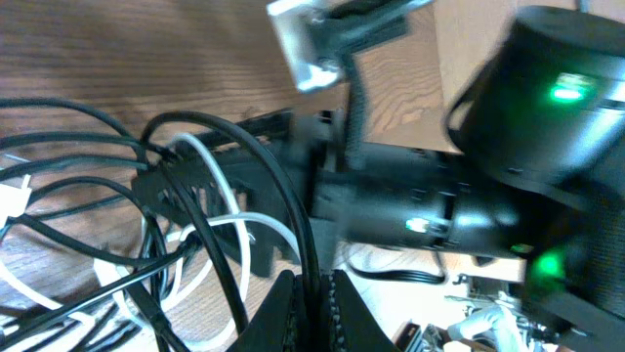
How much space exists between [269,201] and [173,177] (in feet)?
0.156

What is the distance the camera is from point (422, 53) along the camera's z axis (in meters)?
0.718

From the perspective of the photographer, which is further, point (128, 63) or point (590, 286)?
point (128, 63)

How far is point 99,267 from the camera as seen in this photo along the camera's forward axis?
22.0cm

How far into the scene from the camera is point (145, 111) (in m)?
0.249

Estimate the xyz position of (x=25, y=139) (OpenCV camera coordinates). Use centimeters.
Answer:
(-17.8, -2.3, 19.3)

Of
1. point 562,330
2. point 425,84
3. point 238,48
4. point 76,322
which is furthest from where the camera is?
point 425,84

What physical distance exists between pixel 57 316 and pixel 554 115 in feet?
0.907

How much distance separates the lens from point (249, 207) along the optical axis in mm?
143

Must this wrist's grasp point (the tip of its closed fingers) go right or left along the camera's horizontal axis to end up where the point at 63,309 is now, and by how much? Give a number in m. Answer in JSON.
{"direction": "left", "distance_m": 0.153}

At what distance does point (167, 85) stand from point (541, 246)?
27.8 centimetres

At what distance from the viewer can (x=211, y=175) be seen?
5.60 inches

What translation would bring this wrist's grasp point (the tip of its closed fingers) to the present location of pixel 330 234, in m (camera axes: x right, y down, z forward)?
(0.007, -0.009, 0.039)

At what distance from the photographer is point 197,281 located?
0.897 ft

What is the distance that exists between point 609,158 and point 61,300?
0.996ft

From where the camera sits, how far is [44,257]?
0.200m

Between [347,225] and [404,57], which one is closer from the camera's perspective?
[347,225]

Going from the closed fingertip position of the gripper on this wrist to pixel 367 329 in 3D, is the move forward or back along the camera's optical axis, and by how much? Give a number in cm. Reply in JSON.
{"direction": "back", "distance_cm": 3.2}

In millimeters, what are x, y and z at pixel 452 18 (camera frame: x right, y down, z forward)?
(333, -383, 762)

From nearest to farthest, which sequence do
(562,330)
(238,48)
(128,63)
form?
(562,330)
(128,63)
(238,48)

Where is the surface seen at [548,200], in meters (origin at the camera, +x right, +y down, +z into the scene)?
(0.105, 0.011, 0.141)

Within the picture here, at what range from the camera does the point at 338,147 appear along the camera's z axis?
146 mm

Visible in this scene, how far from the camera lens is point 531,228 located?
0.481ft

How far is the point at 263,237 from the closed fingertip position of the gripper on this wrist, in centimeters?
5.6

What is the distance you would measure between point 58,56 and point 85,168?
0.075 meters

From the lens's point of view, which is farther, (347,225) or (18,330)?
(18,330)

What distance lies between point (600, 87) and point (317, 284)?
0.360 ft
